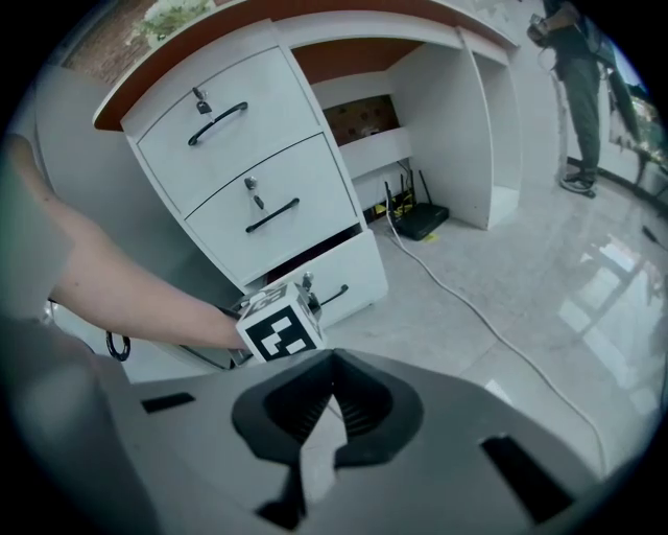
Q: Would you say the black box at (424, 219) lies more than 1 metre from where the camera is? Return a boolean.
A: false
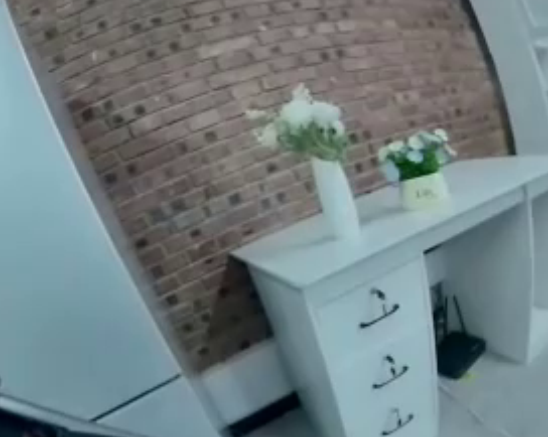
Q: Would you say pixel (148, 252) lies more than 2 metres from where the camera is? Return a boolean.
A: false
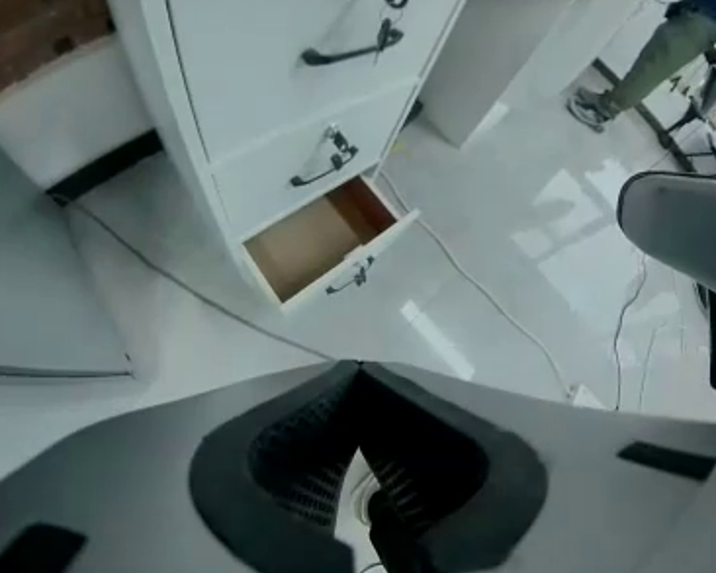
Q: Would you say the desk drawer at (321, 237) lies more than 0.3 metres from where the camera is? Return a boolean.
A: true
